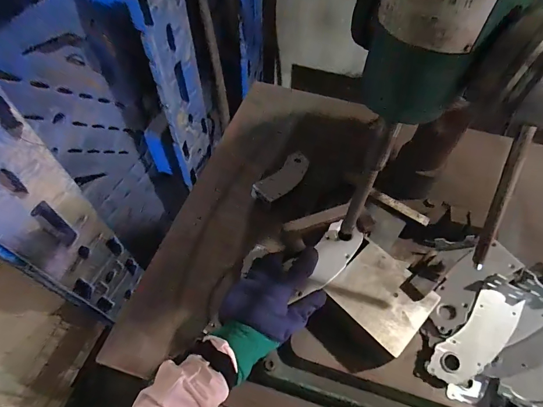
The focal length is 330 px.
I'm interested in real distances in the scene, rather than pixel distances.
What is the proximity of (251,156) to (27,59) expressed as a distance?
1.438 feet

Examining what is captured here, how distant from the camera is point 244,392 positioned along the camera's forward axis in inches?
22.18

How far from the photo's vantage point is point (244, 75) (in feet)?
3.79

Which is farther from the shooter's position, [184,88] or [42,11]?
[184,88]

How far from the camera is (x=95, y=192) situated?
829mm

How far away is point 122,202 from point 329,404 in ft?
2.42

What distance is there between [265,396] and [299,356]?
133 mm

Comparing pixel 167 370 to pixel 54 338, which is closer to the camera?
pixel 167 370

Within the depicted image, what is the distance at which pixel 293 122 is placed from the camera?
828 millimetres

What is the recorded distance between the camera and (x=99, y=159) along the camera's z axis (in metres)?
0.80

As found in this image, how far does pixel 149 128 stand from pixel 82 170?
0.764ft

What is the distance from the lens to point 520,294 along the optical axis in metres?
0.49

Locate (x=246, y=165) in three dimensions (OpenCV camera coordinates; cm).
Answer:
(-5.7, -8.9, 77.4)

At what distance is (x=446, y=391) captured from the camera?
1.541 ft

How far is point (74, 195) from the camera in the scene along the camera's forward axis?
23.84 inches

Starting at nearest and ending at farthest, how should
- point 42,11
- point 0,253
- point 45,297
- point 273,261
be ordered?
point 273,261 < point 42,11 < point 0,253 < point 45,297

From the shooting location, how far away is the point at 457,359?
0.46 meters

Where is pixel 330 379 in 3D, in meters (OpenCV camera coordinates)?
(0.089, 0.266, 0.495)

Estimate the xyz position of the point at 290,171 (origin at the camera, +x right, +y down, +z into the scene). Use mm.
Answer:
(44, -73, 758)

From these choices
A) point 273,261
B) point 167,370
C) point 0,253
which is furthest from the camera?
point 0,253

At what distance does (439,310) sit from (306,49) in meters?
1.19

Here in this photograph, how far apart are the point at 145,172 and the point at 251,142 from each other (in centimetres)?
38.1

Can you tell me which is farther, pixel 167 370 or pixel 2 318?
pixel 2 318
